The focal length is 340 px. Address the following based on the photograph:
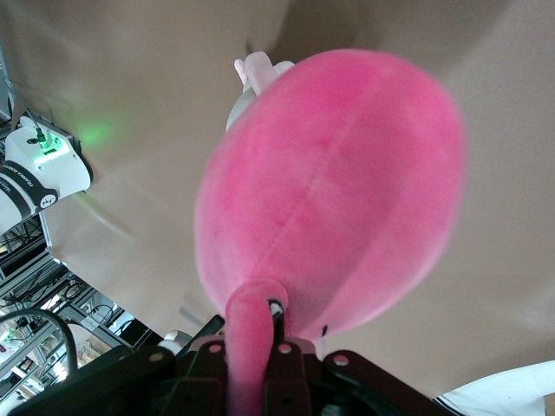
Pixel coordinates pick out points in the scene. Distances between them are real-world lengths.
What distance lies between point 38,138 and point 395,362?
0.945m

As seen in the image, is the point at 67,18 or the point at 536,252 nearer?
the point at 536,252

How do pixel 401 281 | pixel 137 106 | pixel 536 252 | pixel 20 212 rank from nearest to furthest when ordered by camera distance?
pixel 401 281 → pixel 536 252 → pixel 137 106 → pixel 20 212

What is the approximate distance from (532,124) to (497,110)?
0.038 metres

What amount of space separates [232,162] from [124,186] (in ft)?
2.376

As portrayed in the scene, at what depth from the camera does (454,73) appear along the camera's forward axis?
365 mm

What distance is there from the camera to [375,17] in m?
0.367

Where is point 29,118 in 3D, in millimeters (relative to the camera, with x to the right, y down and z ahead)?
(-584, -218, 775)

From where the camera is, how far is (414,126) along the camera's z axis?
6.60 inches

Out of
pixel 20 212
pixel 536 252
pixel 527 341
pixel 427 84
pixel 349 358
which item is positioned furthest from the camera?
pixel 20 212

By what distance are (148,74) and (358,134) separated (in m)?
0.513

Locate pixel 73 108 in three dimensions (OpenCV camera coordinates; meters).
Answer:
(-0.436, -0.217, 0.703)

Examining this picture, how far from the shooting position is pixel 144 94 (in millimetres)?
592

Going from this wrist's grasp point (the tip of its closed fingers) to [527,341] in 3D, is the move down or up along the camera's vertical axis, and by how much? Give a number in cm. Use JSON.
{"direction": "down", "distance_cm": 14.5}

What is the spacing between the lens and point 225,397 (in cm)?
10.1

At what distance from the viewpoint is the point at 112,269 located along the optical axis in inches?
45.83

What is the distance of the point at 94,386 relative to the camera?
0.317 ft

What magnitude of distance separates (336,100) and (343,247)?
0.242 feet

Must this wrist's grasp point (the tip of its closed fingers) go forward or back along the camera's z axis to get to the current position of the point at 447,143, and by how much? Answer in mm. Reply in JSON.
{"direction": "forward", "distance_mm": 25}

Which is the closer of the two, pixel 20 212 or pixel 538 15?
pixel 538 15

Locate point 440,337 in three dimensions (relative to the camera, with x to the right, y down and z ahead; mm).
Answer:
(298, 234, 621)

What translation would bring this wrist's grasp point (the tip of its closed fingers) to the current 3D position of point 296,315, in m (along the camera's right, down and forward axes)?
(0.017, -0.017, -0.018)

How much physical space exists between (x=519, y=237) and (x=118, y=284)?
1.227 meters

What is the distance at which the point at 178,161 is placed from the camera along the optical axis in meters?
0.659

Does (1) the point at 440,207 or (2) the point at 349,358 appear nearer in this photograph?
(2) the point at 349,358

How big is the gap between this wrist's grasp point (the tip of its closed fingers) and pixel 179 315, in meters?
1.062

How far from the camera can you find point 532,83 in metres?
0.339
